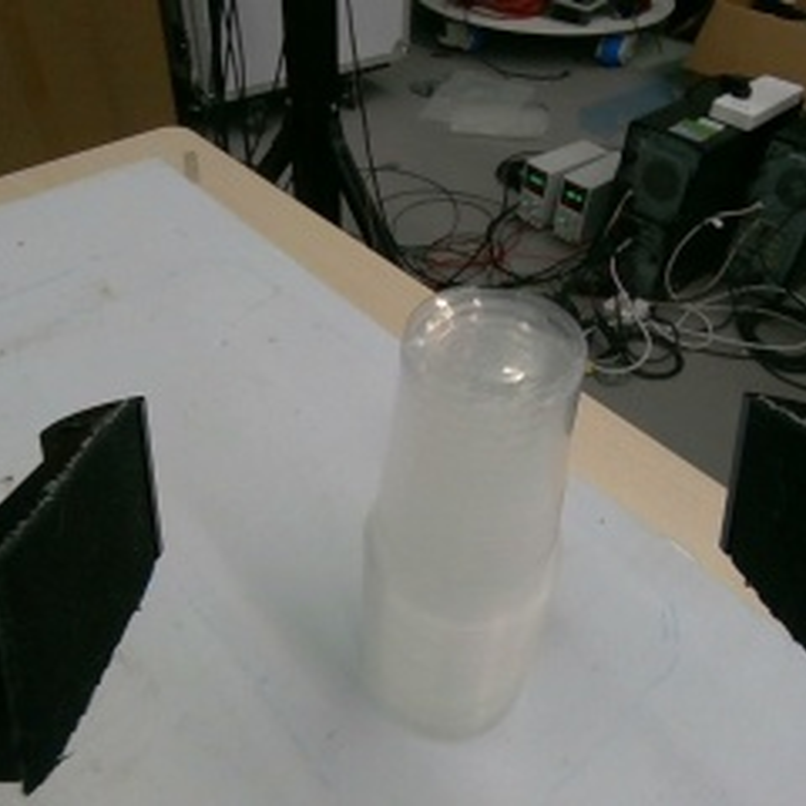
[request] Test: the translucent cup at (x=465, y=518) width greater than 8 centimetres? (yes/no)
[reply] No.
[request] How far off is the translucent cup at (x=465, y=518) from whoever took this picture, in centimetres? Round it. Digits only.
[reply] 21
